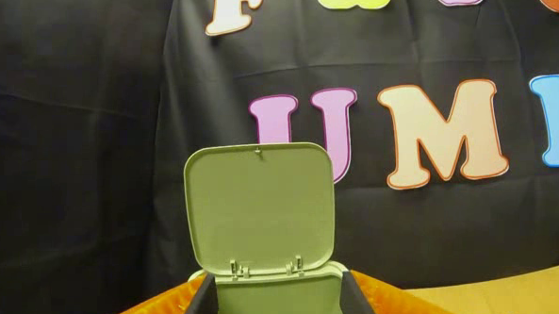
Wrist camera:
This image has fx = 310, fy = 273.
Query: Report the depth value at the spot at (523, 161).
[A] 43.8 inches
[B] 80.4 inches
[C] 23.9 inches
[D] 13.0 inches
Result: [C]
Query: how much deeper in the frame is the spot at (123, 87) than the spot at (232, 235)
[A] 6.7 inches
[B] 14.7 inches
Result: [B]
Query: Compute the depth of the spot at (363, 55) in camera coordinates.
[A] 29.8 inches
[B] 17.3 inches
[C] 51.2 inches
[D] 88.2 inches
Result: [A]
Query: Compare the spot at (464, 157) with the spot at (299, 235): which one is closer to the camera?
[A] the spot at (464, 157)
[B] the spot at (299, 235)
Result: [B]
